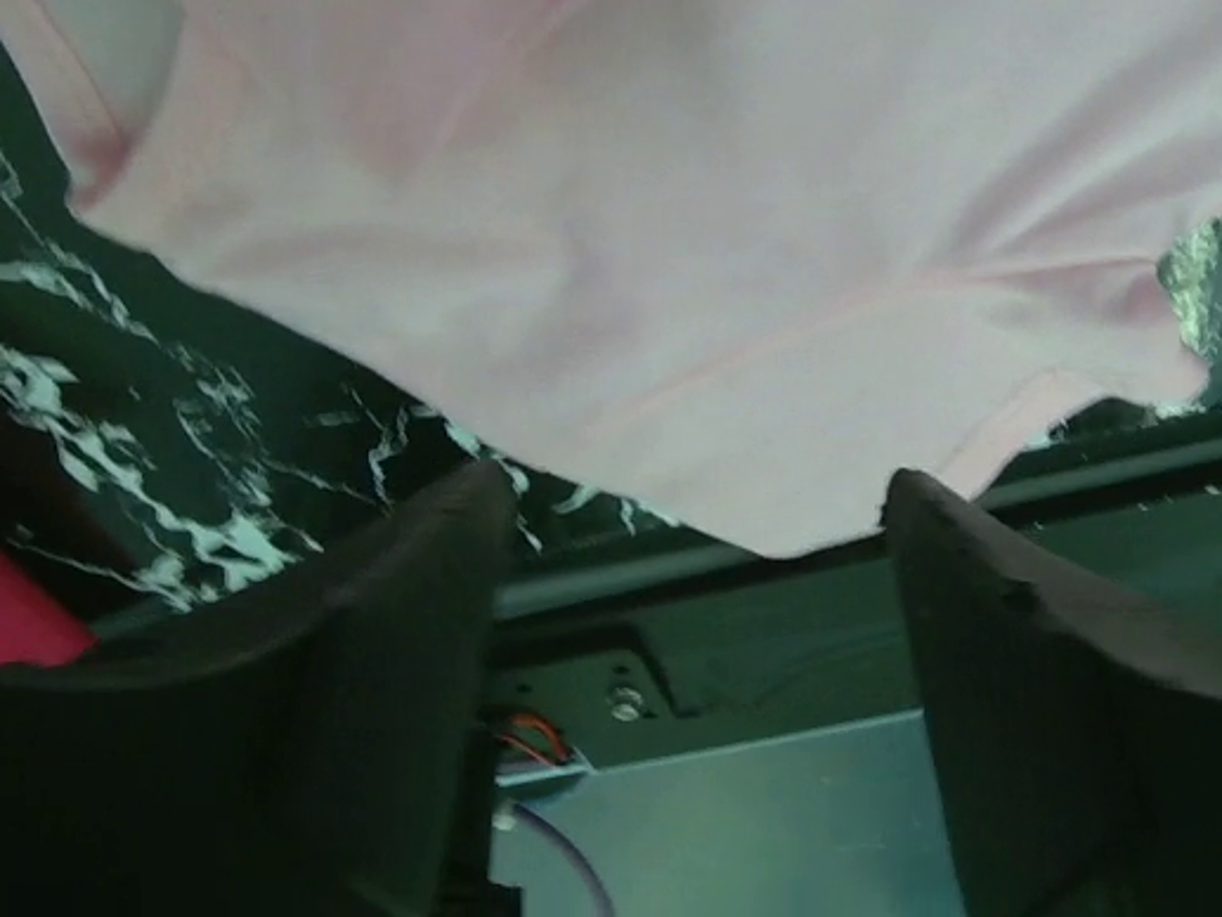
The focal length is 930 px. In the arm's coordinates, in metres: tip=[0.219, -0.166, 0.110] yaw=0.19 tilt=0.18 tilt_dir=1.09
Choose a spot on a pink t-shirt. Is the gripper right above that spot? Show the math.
Pink t-shirt: at (745, 142)
Going straight down, the gripper lands at: (658, 170)
Error right in the image ≈ 0.020 m
Error up in the image ≈ 0.007 m
Image right, in the arm's axes = (cos(yaw), sin(yaw)) = (cos(0.19), sin(0.19)) = (0.982, 0.189)
Image up, in the arm's axes = (-sin(yaw), cos(yaw)) = (-0.189, 0.982)
Move = error right · image right + error up · image up = 0.020 · (0.982, 0.189) + 0.007 · (-0.189, 0.982) = (0.018, 0.011) m
Target = tip + move = (0.219, -0.166) + (0.018, 0.011) = (0.237, -0.155) m
Distance to move = √(0.018² + 0.011²) = 0.021 m
Lined up (within 0.02 m)? 0.021 ≥ 0.02, so no
